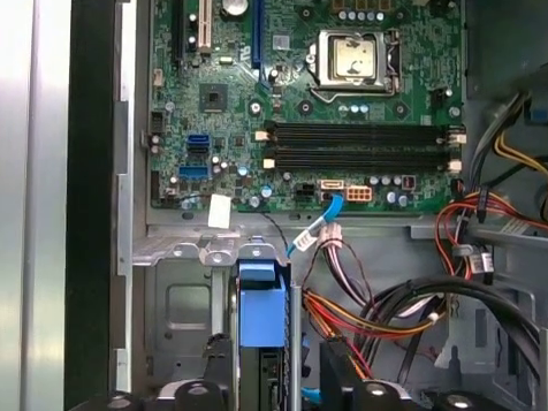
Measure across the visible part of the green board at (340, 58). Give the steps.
Actual size ~ 24.6 cm
Edge pixels: (154, 55), (461, 61)
Apparent size = sqrt((461 - 154)**2 + (61 - 55)**2) = 307 px
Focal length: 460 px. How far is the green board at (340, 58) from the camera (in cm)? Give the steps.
Depth = focal length * actual size / apparent size = 460 * 24.6 / 307 = 36.9 cm
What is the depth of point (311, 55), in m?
0.357
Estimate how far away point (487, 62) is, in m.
0.346
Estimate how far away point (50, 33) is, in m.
0.371
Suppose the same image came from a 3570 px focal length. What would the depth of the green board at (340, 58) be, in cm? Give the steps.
Depth = focal length * actual size / apparent size = 3570 * 24.6 / 307 = 286.1 cm
